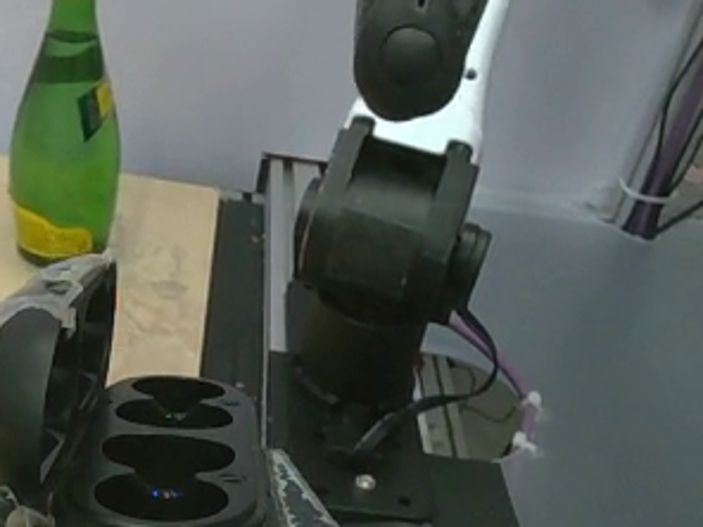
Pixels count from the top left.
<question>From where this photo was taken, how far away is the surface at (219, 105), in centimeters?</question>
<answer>The camera sees the surface at (219, 105) at a depth of 73.6 cm.</answer>
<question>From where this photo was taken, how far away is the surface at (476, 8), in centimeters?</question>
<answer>The camera sees the surface at (476, 8) at a depth of 14.2 cm.</answer>
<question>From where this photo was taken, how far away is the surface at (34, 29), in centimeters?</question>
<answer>The camera sees the surface at (34, 29) at a depth of 69.3 cm.</answer>
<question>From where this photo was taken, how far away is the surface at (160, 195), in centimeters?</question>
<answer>The camera sees the surface at (160, 195) at a depth of 68.8 cm.</answer>
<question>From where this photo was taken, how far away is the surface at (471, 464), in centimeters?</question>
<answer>The camera sees the surface at (471, 464) at a depth of 49.2 cm.</answer>
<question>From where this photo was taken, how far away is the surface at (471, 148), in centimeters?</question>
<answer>The camera sees the surface at (471, 148) at a depth of 43.7 cm.</answer>
